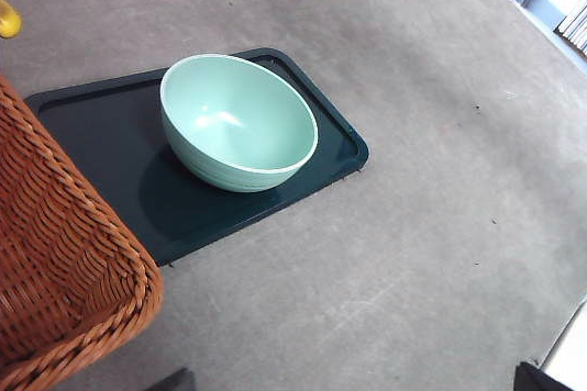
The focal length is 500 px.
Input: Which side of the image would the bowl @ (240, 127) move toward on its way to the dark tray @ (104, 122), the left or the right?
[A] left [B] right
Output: [A]
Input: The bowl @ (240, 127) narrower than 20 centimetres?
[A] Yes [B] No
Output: [A]
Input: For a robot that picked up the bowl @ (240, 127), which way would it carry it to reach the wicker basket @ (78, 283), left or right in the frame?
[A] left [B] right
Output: [A]
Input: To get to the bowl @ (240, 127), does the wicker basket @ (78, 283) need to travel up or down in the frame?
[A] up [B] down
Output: [A]
